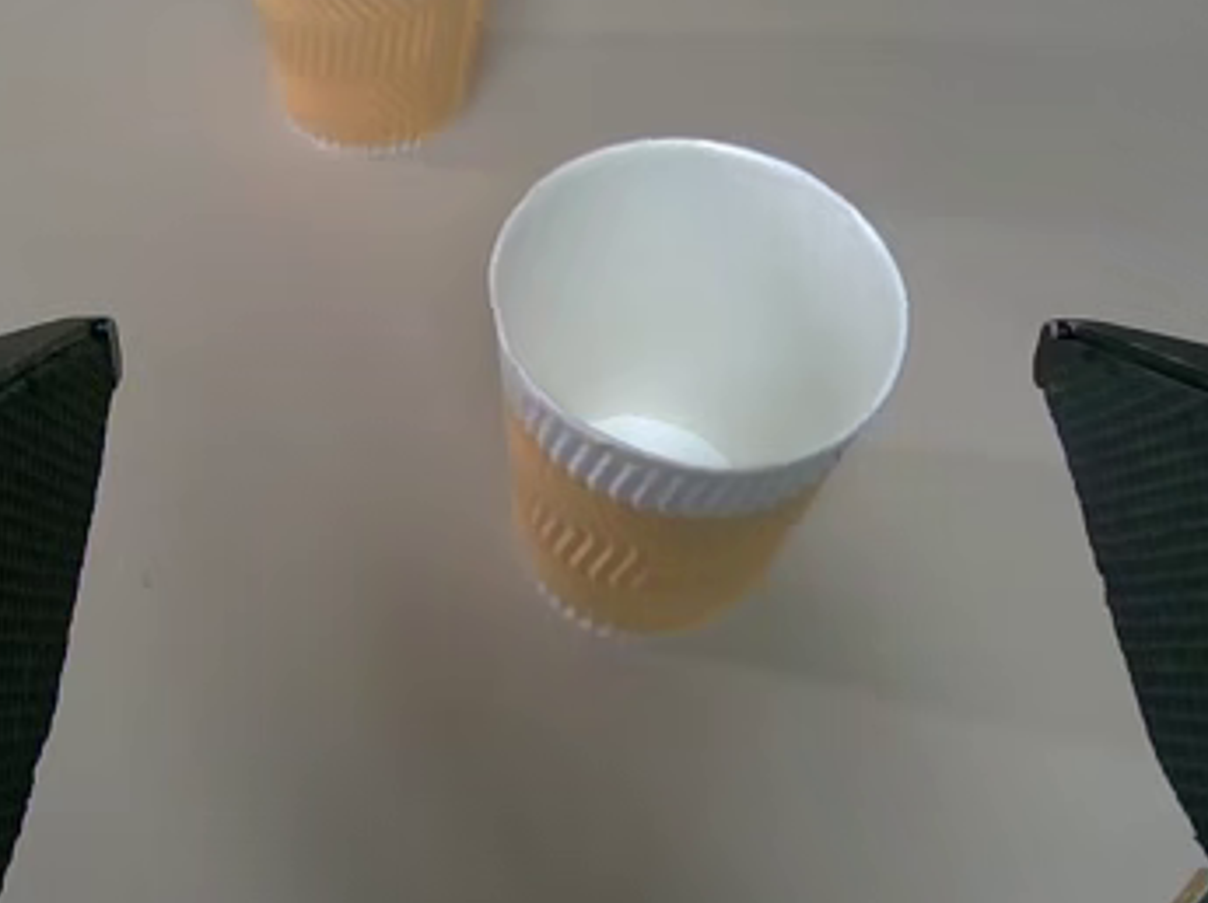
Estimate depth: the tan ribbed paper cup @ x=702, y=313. ~10.9in
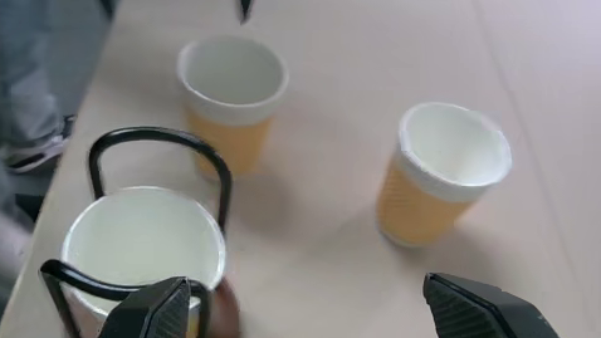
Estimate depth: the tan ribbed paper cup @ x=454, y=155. ~13.9in
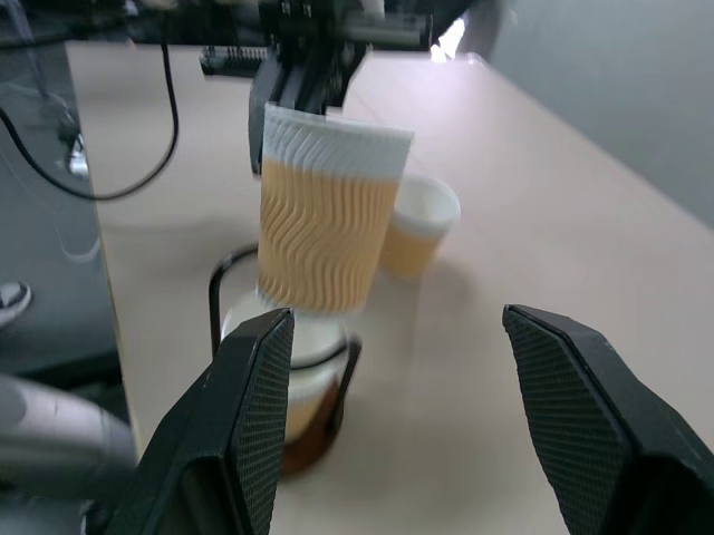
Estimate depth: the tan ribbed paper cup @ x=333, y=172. ~6.9in
